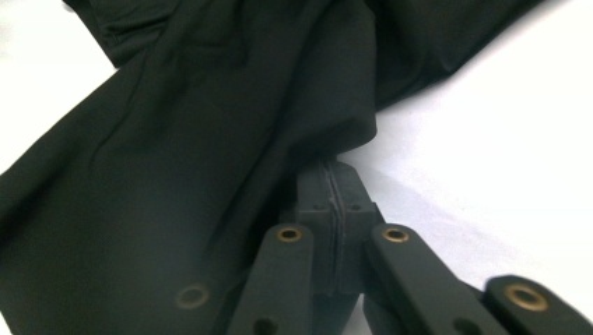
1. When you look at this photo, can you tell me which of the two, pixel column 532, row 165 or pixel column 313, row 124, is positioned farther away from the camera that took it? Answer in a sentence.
Comparing pixel column 313, row 124 and pixel column 532, row 165, the more distant object is pixel column 532, row 165.
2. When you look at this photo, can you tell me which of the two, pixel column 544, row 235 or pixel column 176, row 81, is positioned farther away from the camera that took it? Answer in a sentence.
Comparing pixel column 176, row 81 and pixel column 544, row 235, the more distant object is pixel column 176, row 81.
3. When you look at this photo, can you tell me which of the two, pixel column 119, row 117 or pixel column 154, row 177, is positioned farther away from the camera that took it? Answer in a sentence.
Comparing pixel column 154, row 177 and pixel column 119, row 117, the more distant object is pixel column 119, row 117.
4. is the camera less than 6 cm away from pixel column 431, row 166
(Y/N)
N
